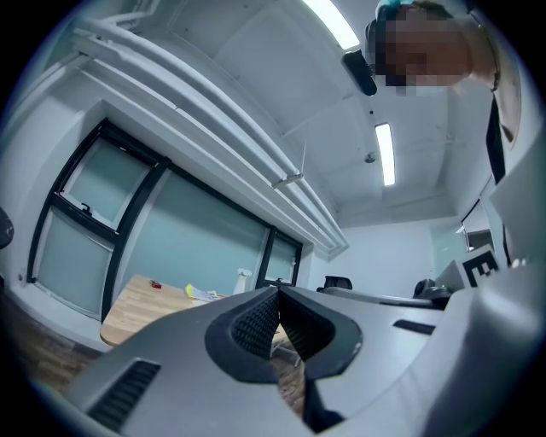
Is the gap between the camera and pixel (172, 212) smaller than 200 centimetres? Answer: Yes.
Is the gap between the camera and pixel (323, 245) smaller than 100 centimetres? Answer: No.
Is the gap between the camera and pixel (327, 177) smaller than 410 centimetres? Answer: Yes.
